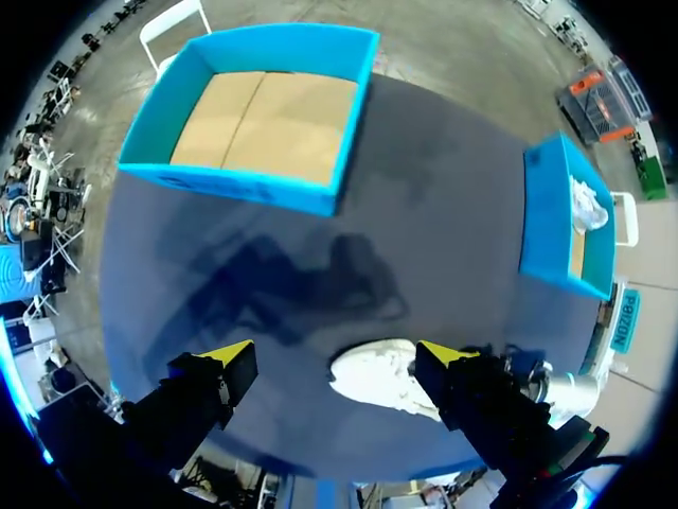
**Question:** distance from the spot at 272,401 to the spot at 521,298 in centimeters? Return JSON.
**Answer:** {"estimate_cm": 56.8}

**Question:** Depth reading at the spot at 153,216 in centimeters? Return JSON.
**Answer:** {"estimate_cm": 34.3}

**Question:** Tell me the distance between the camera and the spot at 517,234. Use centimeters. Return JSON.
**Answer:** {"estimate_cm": 36.1}

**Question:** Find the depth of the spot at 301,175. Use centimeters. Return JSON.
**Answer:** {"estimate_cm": 34.4}

